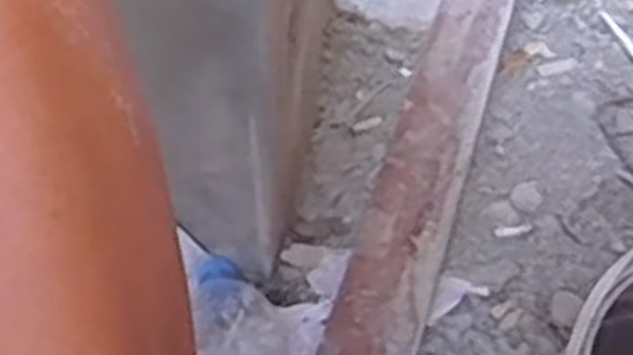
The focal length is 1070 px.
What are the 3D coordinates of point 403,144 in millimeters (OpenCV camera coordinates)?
(73, -28, 904)

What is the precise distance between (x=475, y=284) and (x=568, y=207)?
4.46 inches

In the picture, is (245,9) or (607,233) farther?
(607,233)

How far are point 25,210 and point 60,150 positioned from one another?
1.7 centimetres

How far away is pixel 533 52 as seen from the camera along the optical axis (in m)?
1.011

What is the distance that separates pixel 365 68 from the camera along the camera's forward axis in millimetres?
1008

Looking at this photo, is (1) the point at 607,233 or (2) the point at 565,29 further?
(2) the point at 565,29

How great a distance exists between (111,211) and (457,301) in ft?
1.911

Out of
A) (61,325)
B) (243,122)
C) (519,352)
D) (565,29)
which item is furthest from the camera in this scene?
(565,29)

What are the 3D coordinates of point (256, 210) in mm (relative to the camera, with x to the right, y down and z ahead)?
(-44, 23, 769)

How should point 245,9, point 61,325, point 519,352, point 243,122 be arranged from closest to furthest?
point 61,325 < point 245,9 < point 243,122 < point 519,352

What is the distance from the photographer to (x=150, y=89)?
657 mm

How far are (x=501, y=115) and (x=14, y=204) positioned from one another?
760 millimetres

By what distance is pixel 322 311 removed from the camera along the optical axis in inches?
32.63

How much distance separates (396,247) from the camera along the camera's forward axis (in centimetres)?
83.4

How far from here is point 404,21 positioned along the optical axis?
3.454ft

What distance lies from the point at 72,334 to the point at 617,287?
44.4 cm

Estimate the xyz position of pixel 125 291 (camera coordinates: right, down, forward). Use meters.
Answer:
(-0.047, 0.028, 0.261)

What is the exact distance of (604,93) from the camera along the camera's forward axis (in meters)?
0.955

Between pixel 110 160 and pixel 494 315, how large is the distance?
0.582 metres

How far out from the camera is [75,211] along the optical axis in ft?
0.827

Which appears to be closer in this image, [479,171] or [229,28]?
[229,28]

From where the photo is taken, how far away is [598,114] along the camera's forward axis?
3.086 feet
